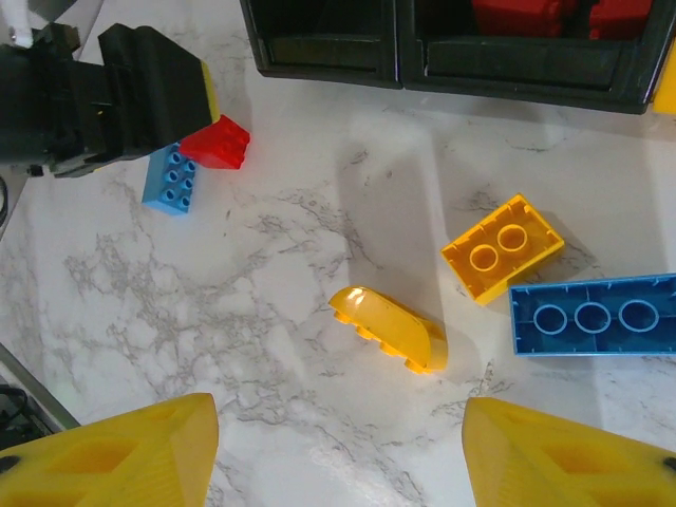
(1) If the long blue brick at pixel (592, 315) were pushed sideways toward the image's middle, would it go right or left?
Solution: Left
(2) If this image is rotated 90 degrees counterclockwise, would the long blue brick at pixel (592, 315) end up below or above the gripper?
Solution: Above
